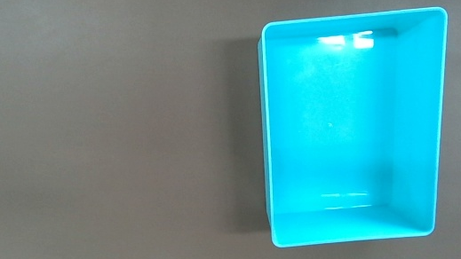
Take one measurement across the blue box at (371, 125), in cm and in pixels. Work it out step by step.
Real size ≈ 24.8 cm
Edge pixels: (263, 132), (440, 122)
Size in the image = √((440 - 263)² + (132 - 122)²) = 177 px
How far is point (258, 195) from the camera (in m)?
0.600
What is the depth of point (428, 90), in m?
0.486
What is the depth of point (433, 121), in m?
0.482
